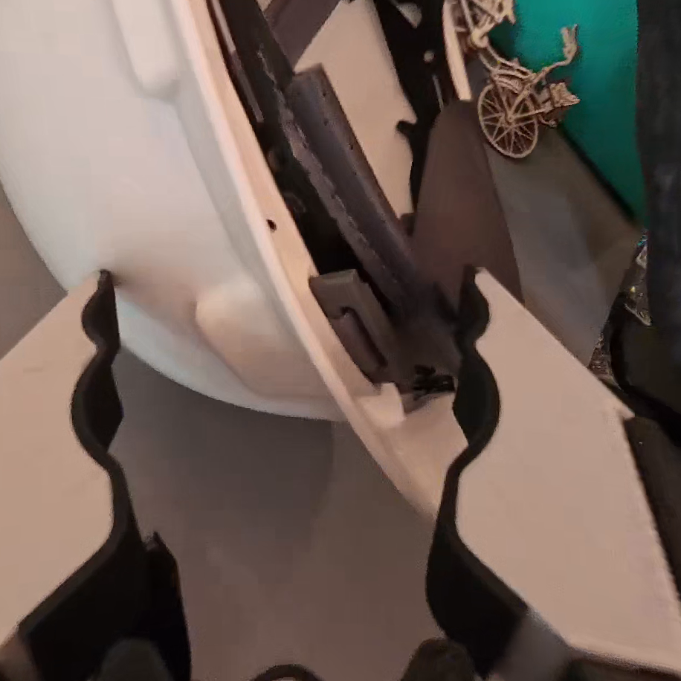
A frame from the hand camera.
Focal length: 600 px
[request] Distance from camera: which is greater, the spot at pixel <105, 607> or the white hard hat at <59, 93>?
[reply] white hard hat at <59, 93>
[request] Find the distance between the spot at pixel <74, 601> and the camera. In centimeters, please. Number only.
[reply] 6.3
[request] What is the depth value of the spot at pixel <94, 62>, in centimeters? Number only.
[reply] 10.9
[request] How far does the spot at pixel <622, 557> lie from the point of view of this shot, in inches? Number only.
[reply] 2.9
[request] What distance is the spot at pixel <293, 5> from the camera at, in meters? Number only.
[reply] 0.176
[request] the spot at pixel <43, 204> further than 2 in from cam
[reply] yes
